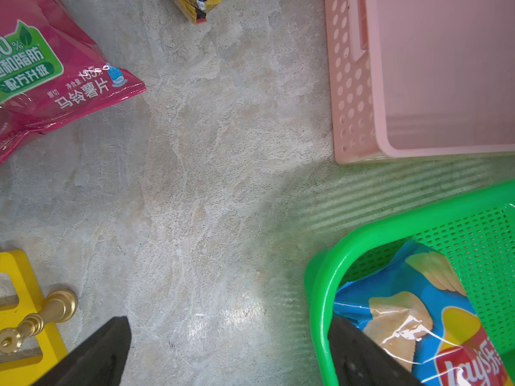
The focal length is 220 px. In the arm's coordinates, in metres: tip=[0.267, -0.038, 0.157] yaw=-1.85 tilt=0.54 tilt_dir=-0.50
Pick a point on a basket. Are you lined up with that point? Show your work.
Basket: pixel (321, 273)
Going straight down, the gripper lands at: (214, 256)
Error right in the image: about 0.074 m
Error up in the image: about 0.004 m
Image right, in the arm's axes = (cos(yaw), sin(yaw)) = (cos(-1.85), sin(-1.85)) = (-0.276, -0.961)
Image up, in the arm's axes = (-sin(yaw), cos(yaw)) = (0.961, -0.276)
Move = error right * image right + error up * image up = 0.074 * (-0.276, -0.961) + 0.004 * (0.961, -0.276) = (-0.017, -0.072) m
Target = tip + move = (0.267, -0.038) + (-0.017, -0.072) = (0.250, -0.110) m
Length of the move = sqrt((-0.017)^2 + (-0.072)^2) = 0.074 m
Lined up (within 0.02 m)? 0.074 >= 0.02, so no
